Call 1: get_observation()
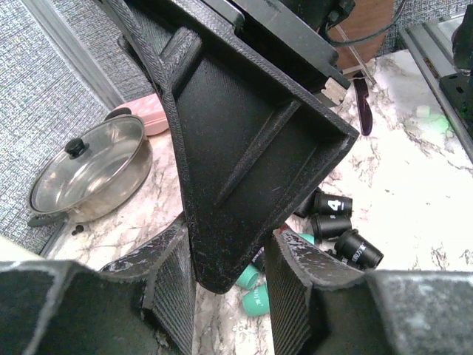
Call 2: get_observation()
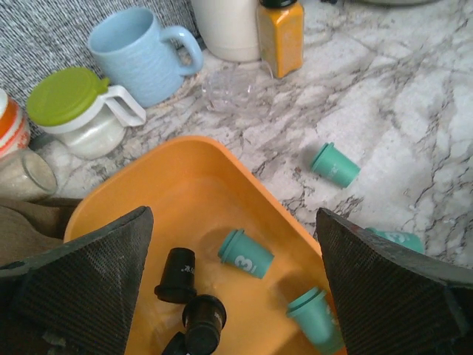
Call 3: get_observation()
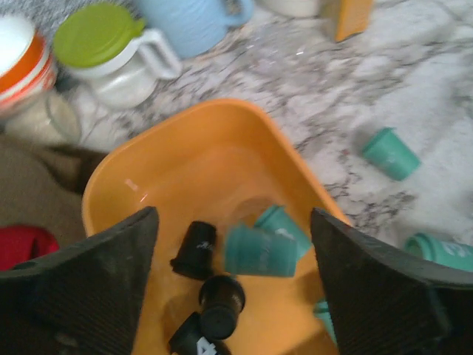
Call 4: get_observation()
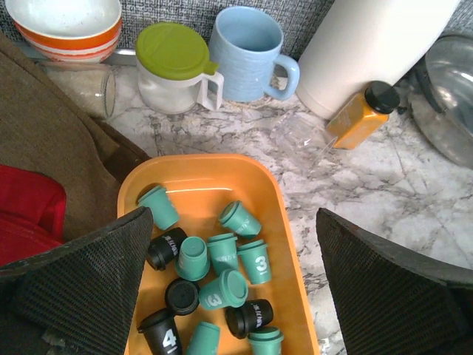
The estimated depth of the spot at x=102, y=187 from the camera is 28 cm.
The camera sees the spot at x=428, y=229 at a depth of 42 cm.
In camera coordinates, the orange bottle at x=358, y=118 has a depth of 38 cm.
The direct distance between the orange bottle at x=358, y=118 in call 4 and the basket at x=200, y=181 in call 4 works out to 22 cm.
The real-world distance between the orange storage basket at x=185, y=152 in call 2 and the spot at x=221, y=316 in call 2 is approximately 15 cm.
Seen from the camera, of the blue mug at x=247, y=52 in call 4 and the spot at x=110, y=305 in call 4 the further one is the blue mug at x=247, y=52 in call 4.
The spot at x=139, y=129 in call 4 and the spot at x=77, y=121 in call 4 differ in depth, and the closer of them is the spot at x=77, y=121 in call 4.
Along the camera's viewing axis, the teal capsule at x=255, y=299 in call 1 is 31 cm out.
